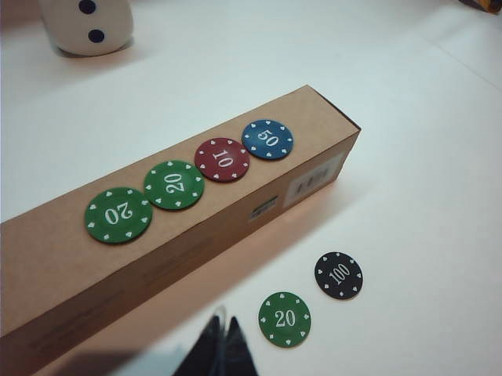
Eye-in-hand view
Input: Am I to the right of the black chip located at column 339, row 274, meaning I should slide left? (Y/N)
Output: N.
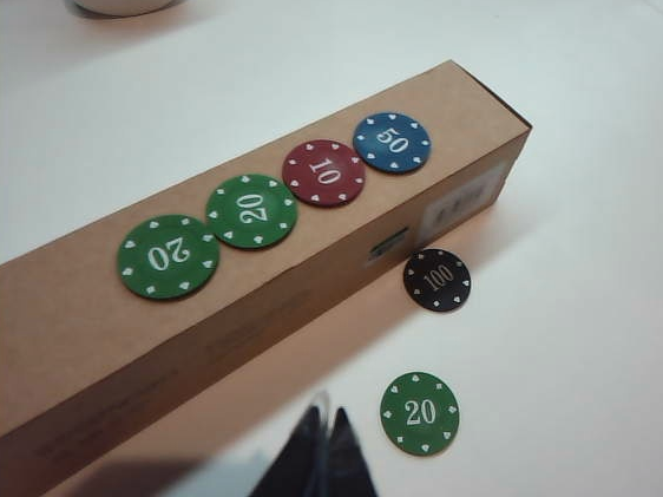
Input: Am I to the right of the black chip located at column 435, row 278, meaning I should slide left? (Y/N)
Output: N.
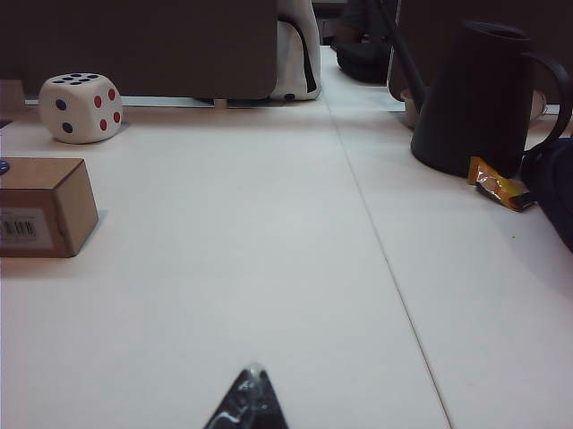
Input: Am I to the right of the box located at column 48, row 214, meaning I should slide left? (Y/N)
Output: Y.
